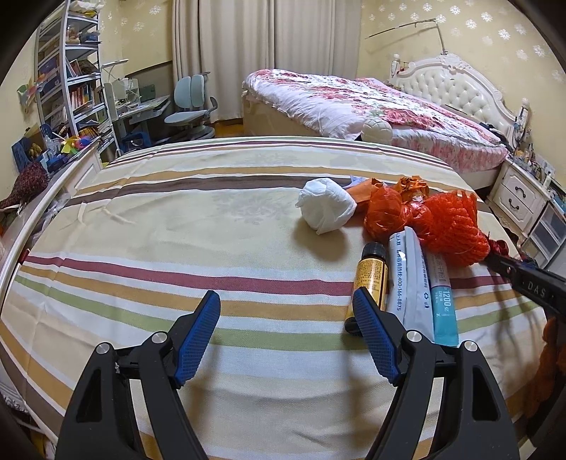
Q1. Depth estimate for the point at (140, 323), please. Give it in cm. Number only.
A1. 12.3

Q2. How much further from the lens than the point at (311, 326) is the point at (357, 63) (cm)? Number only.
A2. 215.2

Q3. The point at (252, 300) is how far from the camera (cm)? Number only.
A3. 14.5

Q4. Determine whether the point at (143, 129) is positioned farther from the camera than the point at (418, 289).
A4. Yes.

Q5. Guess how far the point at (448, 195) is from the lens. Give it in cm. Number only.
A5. 13.8

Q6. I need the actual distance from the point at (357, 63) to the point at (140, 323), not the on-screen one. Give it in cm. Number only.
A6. 359.4

